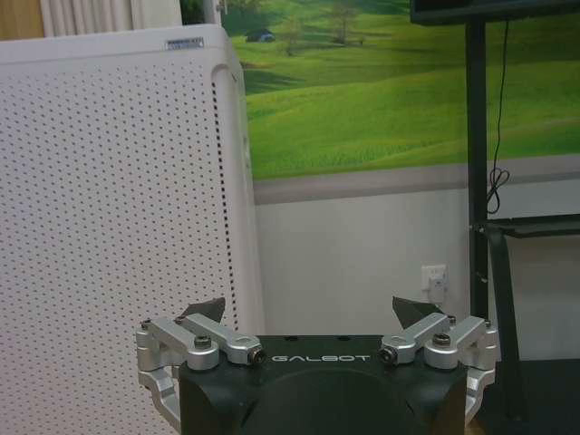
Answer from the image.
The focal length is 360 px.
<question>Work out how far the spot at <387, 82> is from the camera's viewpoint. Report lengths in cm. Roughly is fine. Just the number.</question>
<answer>116</answer>
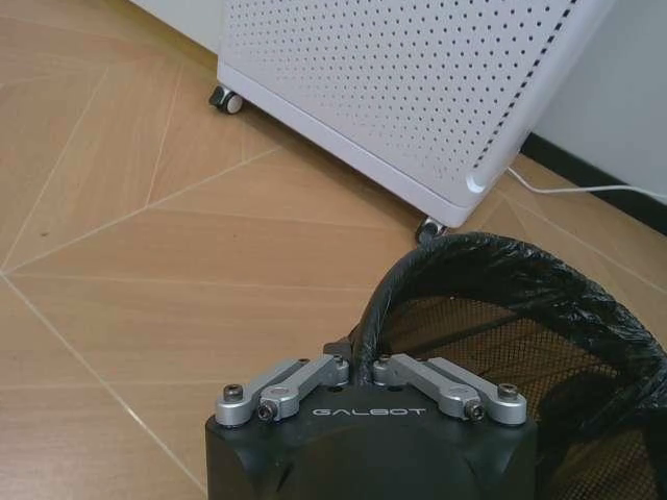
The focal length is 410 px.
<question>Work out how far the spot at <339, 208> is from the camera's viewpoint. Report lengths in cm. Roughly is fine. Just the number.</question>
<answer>73</answer>
